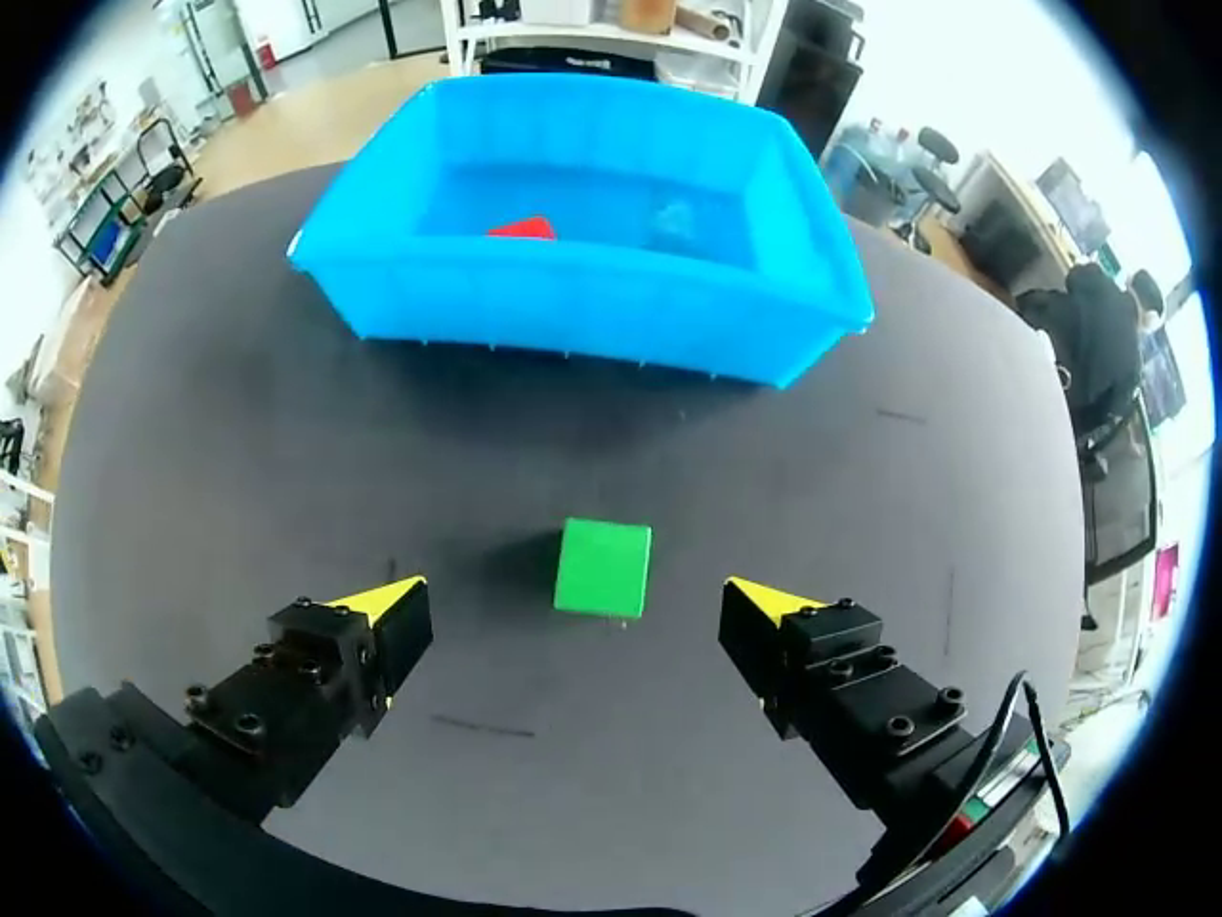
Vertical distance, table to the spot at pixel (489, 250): 0.071 m
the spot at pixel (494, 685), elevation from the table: 0.000 m
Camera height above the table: 0.162 m
